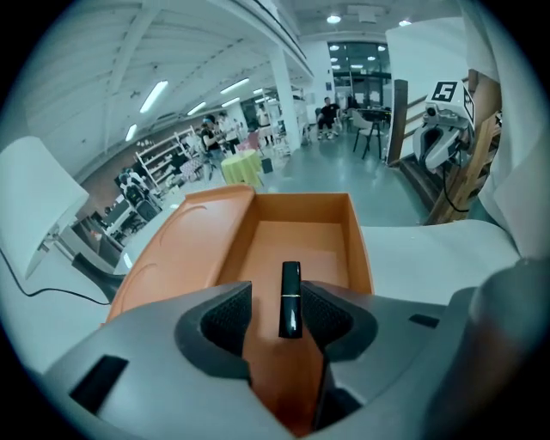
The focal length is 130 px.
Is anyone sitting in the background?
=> Yes, a person in dark clothes is sitting in the background.
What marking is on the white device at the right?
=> It has a black-and-white square marker pattern on it.
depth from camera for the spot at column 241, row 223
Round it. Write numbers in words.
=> Fourteen centimetres
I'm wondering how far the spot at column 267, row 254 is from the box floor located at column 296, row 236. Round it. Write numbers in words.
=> Five centimetres
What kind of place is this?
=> It is a large indoor workspace with a white ceiling and several work areas.
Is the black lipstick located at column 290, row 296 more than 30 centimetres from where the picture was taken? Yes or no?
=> No
